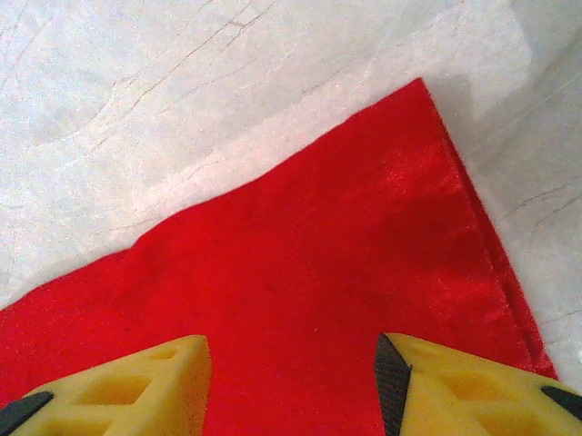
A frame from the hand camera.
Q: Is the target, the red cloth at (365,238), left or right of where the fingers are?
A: right
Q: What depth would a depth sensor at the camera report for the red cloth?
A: 4.6 inches
